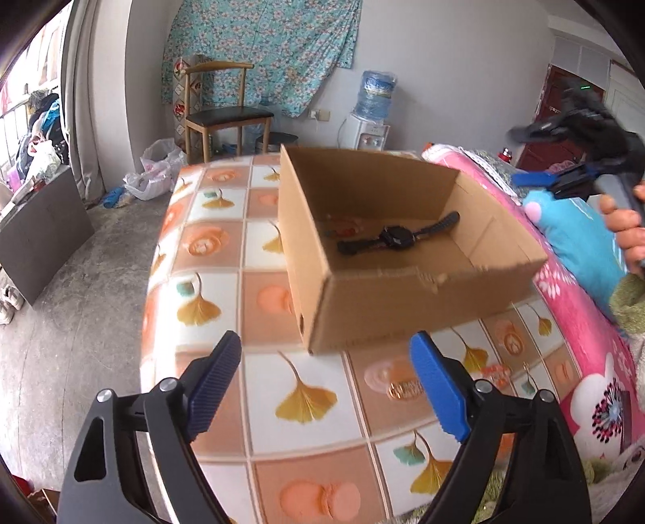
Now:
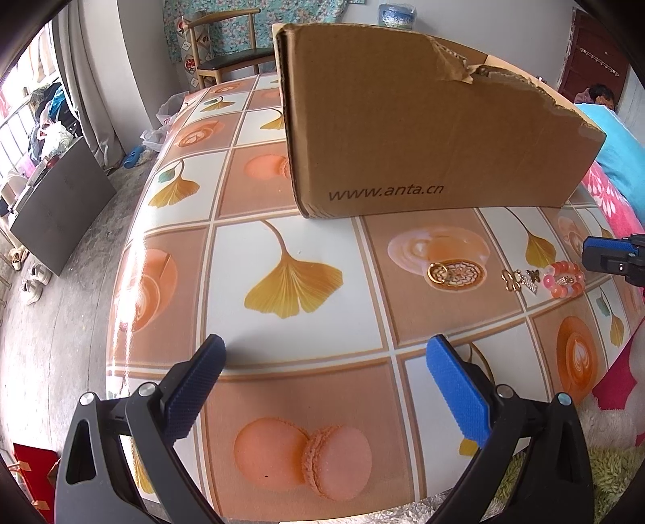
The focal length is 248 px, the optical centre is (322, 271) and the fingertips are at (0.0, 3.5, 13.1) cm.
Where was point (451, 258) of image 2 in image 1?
[406, 378]
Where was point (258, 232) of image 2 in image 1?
[277, 362]
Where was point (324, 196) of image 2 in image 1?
[326, 346]
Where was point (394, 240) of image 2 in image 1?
[368, 369]
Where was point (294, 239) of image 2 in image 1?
[304, 369]
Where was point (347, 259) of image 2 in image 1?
[338, 384]
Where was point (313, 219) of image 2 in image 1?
[316, 356]
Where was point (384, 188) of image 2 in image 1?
[365, 337]
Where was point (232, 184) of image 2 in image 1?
[249, 314]
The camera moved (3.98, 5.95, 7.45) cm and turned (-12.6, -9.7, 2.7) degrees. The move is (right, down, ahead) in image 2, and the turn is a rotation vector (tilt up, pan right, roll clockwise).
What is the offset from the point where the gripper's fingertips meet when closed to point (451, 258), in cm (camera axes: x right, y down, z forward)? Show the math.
Match in image 1: (406, 378)
Lens distortion: too large to triangulate
Depth: about 14.1 cm
Right of the camera: about 8.1 cm
Down from the camera: about -0.8 cm
Offset = (right, down, depth) - fingertips = (8.1, -0.8, 14.1) - (0.0, 3.5, 13.1) = (8.1, -4.3, 1.0) cm
Between the fingers? no
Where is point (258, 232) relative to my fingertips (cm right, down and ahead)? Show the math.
Match in image 1: (277, 362)
Lens distortion: too large to triangulate
Depth: about 15.1 cm
Right of the camera: about -4.1 cm
Down from the camera: about -2.5 cm
Offset = (right, down, depth) - fingertips = (-4.1, -2.5, 15.1) - (0.0, 3.5, 13.1) = (-4.1, -6.0, 2.0) cm
Between the fingers? no
